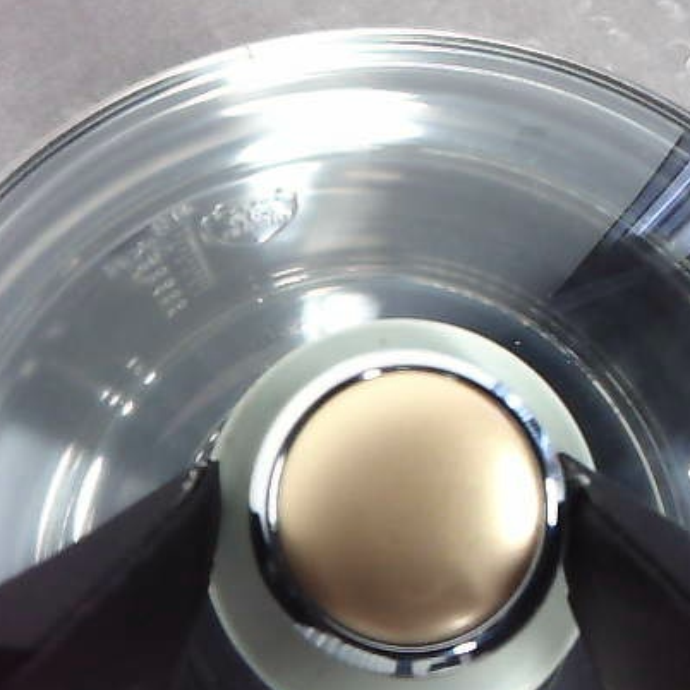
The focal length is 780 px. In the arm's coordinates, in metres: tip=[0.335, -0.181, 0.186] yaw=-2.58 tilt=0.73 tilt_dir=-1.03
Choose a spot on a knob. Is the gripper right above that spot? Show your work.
Knob: at (407, 503)
Where the gripper would land: (384, 482)
Error right in the image ≈ 0.003 m
Error up in the image ≈ -0.006 m
Image right, in the arm's axes = (cos(yaw), sin(yaw)) = (cos(-2.58), sin(-2.58)) = (-0.846, -0.533)
Image up, in the arm's axes = (-sin(yaw), cos(yaw)) = (0.533, -0.846)
Move = error right · image right + error up · image up = 0.003 · (-0.846, -0.533) + (-0.006) · (0.533, -0.846) = (-0.006, 0.003) m
Target = tip + move = (0.335, -0.181) + (-0.006, 0.003) = (0.329, -0.178) m
Length of the move = √((-0.006)² + 0.003²) = 0.007 m
Lined up (within 0.02 m)? 0.007 < 0.02, so yes
